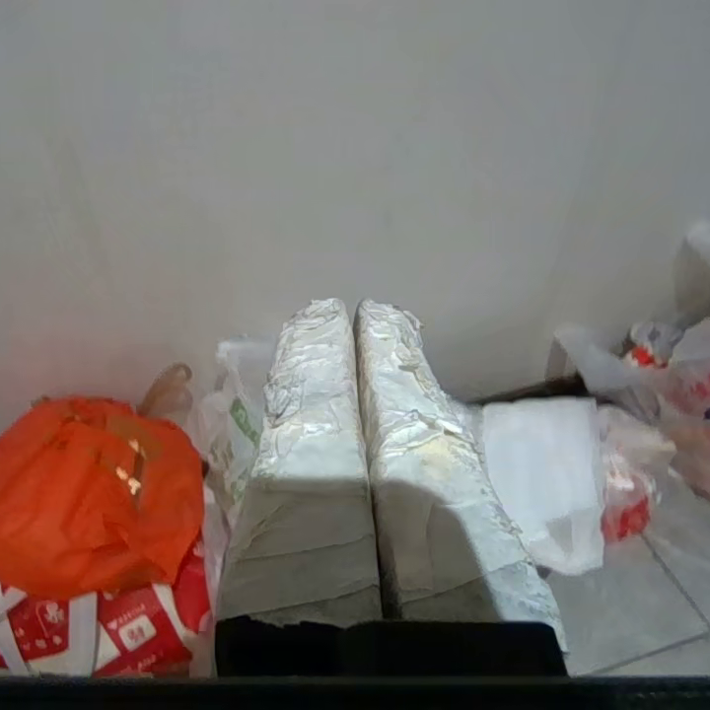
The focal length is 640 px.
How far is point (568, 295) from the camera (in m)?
0.827
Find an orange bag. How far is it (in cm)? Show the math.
Location: (67, 501)
Edge pixels: (68, 397), (68, 598)
Apparent size = 598 - 397 = 201 px
Physical size ≈ 19.2 cm
Distance = focal length · physical size / apparent size = 640 · 19.2 / 201 = 61.1 cm
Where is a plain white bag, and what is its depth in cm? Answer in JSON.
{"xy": [540, 432], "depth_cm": 76.3}
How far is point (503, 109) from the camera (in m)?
0.613
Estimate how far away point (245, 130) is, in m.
0.556
